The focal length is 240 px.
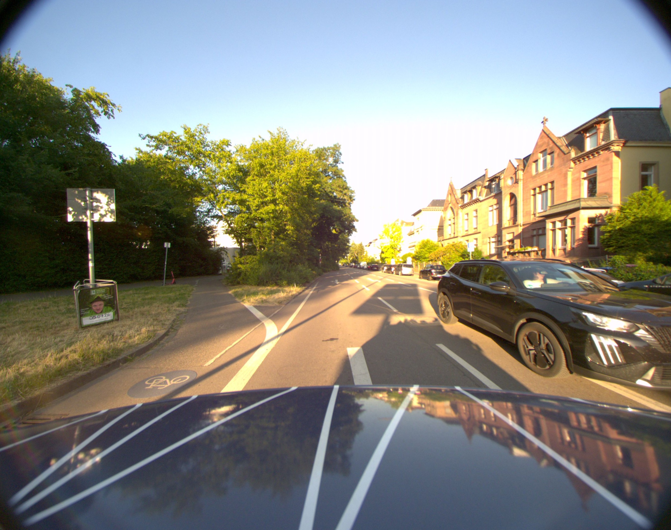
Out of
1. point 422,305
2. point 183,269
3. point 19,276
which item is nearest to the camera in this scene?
point 422,305

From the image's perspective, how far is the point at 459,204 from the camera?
123 feet

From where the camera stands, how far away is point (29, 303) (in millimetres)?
9034

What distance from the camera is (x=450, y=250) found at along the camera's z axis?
3233 cm

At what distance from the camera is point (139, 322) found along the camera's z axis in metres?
6.34

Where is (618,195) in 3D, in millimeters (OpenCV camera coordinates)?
(20567, -5229, 17195)

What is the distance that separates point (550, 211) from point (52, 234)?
34.7m

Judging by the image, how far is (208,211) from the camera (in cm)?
1897

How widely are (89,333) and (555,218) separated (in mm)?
27874

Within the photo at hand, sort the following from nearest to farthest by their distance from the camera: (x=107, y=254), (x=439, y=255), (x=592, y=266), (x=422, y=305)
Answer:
1. (x=422, y=305)
2. (x=592, y=266)
3. (x=107, y=254)
4. (x=439, y=255)

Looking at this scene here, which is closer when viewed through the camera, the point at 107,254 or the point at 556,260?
the point at 107,254

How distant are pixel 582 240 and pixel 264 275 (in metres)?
23.0

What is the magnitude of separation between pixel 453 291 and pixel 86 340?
314 inches

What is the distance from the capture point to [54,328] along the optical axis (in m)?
5.74

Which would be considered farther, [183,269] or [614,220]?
[183,269]

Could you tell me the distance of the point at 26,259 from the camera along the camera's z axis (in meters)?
12.1

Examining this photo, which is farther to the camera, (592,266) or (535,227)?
(535,227)

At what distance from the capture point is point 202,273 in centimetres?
2931

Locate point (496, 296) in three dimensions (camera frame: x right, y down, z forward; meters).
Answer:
(2.50, 0.46, 3.69)

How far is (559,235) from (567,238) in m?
0.94

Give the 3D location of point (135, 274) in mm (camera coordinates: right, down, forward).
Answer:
(-15790, 506, 18511)

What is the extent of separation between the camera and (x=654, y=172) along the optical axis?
56.6ft

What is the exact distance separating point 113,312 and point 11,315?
4.77 metres
